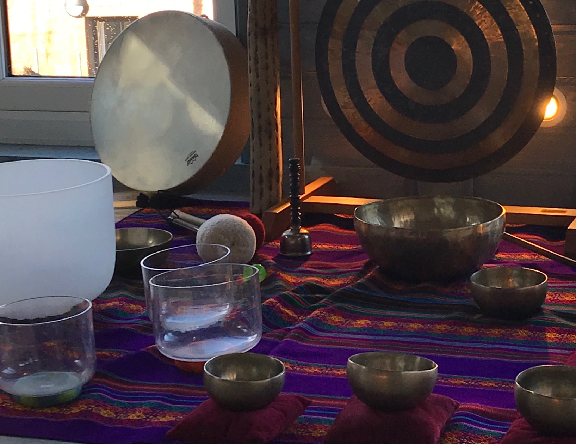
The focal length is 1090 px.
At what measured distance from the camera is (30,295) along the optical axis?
5.32 feet

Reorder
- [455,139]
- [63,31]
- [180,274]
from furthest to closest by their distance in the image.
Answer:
[63,31]
[455,139]
[180,274]

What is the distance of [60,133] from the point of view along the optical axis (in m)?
2.90

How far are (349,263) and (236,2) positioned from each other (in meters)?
0.88

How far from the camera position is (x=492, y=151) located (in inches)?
83.9

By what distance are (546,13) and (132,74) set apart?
939mm

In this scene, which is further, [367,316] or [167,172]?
[167,172]

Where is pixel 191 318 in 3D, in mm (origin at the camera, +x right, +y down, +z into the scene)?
(-131, 132, 1506)

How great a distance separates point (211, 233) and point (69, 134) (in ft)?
3.67

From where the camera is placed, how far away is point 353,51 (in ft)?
7.36

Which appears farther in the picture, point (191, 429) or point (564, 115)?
point (564, 115)

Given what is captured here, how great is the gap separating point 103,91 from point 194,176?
13.5 inches

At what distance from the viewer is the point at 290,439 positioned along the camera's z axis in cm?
130

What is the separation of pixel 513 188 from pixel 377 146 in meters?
0.36

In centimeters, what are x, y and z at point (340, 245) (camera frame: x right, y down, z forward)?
(10, 5, 214)

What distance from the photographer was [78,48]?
289 centimetres

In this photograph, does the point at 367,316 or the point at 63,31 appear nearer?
the point at 367,316

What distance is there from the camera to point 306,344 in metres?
1.61

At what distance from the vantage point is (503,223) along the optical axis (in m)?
1.84

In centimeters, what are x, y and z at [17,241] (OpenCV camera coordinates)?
(-39, 3, 160)

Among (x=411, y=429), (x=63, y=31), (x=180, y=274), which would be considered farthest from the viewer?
(x=63, y=31)

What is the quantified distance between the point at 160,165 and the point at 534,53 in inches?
34.1

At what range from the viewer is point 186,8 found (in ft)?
9.00
